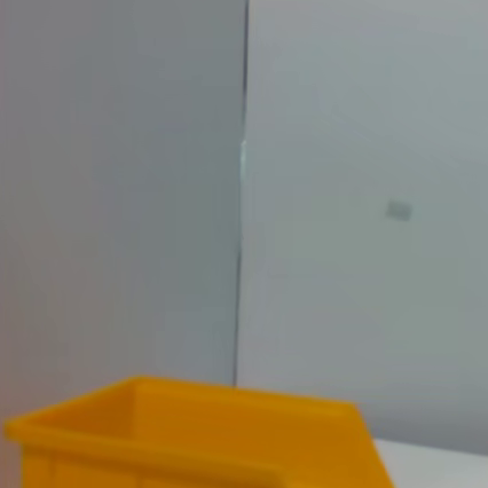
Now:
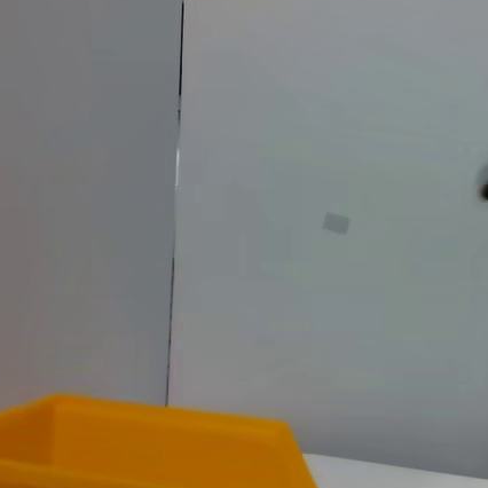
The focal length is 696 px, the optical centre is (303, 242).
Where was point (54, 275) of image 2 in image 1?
[130, 263]
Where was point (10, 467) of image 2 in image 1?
[101, 442]
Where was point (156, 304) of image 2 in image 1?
[224, 290]
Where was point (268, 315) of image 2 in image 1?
[332, 301]
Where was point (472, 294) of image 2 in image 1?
out of view
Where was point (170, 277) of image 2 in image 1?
[236, 265]
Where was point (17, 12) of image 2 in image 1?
[93, 13]
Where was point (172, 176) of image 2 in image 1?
[237, 167]
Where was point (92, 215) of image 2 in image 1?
[163, 206]
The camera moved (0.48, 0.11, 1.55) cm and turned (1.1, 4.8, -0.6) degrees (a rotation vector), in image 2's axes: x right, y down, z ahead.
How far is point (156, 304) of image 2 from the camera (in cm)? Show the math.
In image 1: (224, 290)
Lens distortion: small
Corrected for the turn = (224, 290) rotated by (-1.1, -4.8, 0.6) degrees = (163, 303)
Disparity in x = 163 - 156 = 7 px, too small to triangulate
Estimated depth ≈ 81.9 cm
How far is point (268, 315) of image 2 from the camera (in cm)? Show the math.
In image 1: (332, 301)
Lens distortion: small
Corrected for the turn = (332, 301) rotated by (-1.1, -4.8, 0.6) degrees = (273, 314)
Disparity in x = 273 - 268 = 5 px, too small to triangulate
Estimated depth ≈ 84.7 cm
